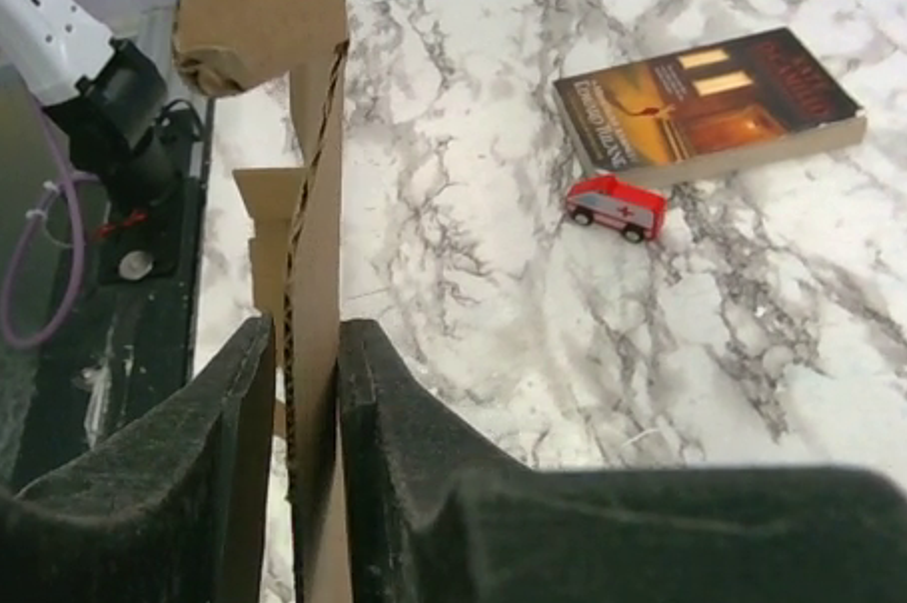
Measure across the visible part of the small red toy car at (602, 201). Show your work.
True span ≈ 6.6 cm
Edges: (570, 191), (661, 222)
Span in pixels = √((661 − 570)² + (222 − 191)²) = 96 px
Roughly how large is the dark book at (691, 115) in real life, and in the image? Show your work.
True span ≈ 19.8 cm
Edges: (574, 143), (835, 82)
Span in pixels = √((835 − 574)² + (143 − 82)²) = 268 px
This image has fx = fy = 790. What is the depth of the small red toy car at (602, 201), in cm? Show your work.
Depth = focal length × true span / span in pixels = 790 × 6.6 / 96 = 54.3 cm
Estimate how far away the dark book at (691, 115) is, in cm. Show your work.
Depth = focal length × true span / span in pixels = 790 × 19.8 / 268 = 58.4 cm
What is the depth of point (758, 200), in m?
0.568
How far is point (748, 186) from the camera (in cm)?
57.7
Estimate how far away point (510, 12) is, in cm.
76.1
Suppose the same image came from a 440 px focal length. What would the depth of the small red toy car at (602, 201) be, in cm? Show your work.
Depth = focal length × true span / span in pixels = 440 × 6.6 / 96 = 30.2 cm
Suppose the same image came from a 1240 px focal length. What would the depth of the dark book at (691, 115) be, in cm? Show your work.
Depth = focal length × true span / span in pixels = 1240 × 19.8 / 268 = 91.6 cm
